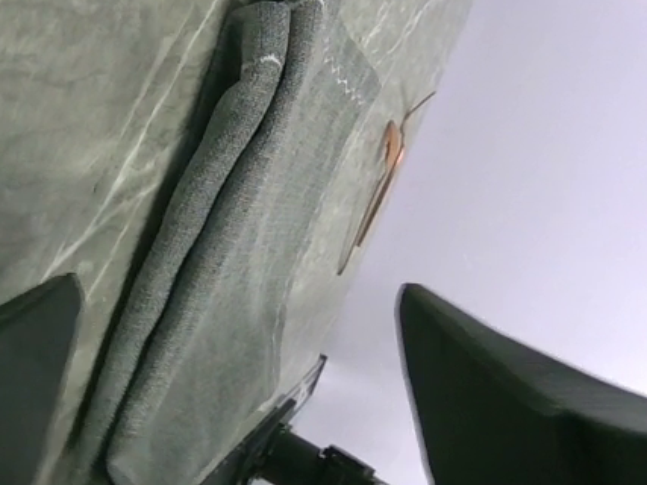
viewer distance to the point at (494, 3) - 90.8 centimeters
farther from lens, the point at (484, 55) or the point at (232, 97) - the point at (484, 55)
closer to viewer the point at (26, 70) vs the point at (287, 484) - the point at (26, 70)
